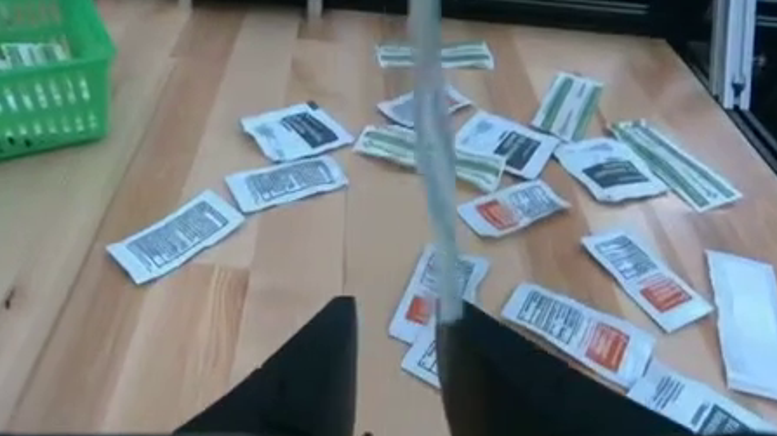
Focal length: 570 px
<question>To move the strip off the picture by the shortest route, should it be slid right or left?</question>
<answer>right</answer>
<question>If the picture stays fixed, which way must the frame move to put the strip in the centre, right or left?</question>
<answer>right</answer>
